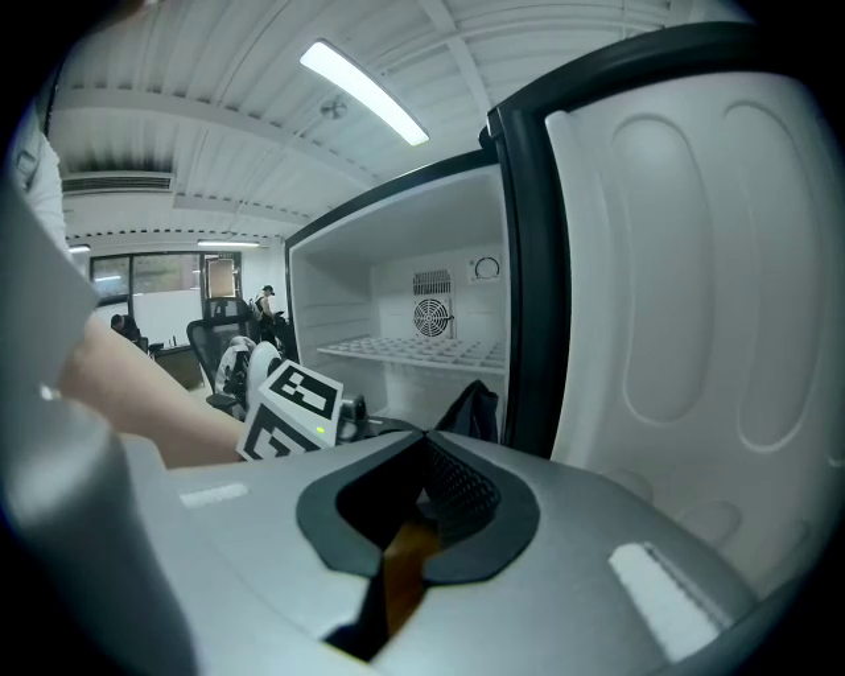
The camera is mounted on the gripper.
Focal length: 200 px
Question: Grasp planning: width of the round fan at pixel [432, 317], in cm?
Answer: 8.1 cm.

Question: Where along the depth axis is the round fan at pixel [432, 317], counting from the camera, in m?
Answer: 0.419 m.

